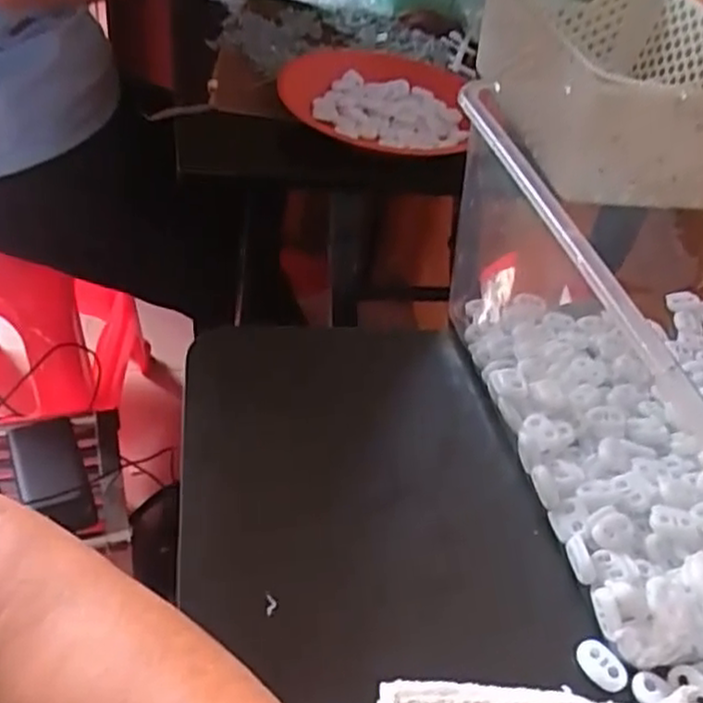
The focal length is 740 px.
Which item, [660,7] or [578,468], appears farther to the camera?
[660,7]

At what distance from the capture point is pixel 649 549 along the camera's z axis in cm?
35.5

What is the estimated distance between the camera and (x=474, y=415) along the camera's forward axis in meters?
0.425

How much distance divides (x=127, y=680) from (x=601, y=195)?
21.50 inches

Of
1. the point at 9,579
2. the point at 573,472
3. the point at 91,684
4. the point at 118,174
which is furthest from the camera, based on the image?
the point at 118,174

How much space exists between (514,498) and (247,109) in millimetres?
438

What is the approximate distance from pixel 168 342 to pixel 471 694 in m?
1.219

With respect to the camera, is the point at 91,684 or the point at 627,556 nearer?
the point at 91,684

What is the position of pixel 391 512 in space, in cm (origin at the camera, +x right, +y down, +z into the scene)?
(2.0, 8.2, 37.4)

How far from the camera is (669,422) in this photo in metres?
0.424

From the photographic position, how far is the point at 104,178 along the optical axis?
0.891 metres

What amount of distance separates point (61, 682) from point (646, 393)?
35.6cm

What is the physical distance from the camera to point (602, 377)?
446mm

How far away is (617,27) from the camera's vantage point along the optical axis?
855 mm

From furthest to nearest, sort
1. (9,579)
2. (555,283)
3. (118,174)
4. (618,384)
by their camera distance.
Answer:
1. (118,174)
2. (555,283)
3. (618,384)
4. (9,579)

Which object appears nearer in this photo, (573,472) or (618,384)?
(573,472)

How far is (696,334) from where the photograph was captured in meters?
0.506

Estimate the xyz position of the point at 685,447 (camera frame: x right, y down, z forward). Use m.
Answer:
(0.186, 0.053, 0.411)

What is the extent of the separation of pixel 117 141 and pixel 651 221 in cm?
62.5

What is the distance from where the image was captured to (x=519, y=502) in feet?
1.269

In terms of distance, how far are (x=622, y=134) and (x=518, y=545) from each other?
36.7 centimetres

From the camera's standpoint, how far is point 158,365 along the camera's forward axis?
4.875 feet

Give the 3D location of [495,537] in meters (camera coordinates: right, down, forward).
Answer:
(0.072, 0.093, 0.368)
